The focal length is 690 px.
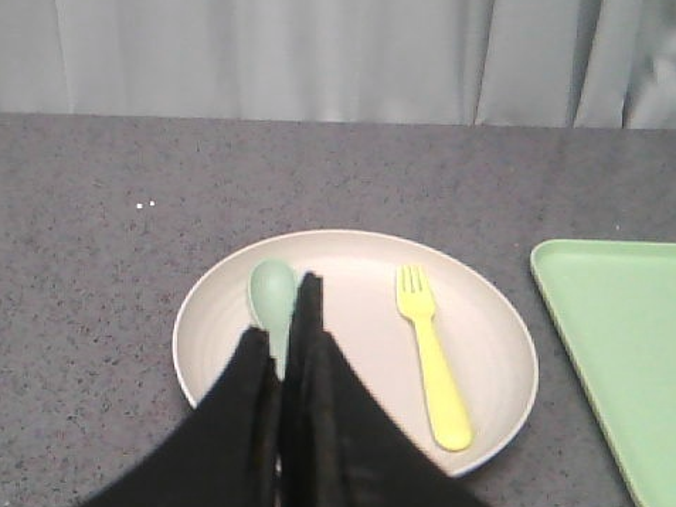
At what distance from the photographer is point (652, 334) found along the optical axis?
1.645 feet

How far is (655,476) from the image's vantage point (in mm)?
406

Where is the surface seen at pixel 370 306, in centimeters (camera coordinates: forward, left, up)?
(50.5, -2.3, -3.8)

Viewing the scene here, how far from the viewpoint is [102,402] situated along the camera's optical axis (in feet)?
1.372

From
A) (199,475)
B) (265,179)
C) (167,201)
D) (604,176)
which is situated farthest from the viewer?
(604,176)

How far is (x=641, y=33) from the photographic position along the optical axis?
0.743 metres

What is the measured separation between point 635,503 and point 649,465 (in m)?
0.035

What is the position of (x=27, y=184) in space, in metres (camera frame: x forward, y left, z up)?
(0.610, 0.279, 0.062)

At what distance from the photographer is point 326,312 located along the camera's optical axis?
0.497 metres

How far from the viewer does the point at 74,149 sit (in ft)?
2.194

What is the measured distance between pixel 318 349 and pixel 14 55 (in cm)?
70.1

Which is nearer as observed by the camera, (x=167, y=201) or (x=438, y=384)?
(x=438, y=384)

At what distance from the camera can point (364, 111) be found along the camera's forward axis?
0.756m

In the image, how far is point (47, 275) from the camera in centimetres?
50.9

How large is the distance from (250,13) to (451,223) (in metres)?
0.293

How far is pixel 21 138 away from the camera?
2.225ft

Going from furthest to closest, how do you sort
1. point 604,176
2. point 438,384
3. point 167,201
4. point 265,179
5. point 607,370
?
point 604,176 > point 265,179 > point 167,201 > point 607,370 > point 438,384

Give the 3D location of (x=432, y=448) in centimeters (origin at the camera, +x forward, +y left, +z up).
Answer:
(40.8, -5.4, -11.1)

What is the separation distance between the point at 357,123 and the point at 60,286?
0.379 meters

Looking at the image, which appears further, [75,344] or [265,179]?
[265,179]

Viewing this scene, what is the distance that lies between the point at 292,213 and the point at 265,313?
0.499 ft

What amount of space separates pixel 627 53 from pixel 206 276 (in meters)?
0.527

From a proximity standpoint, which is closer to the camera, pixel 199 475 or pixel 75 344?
pixel 199 475
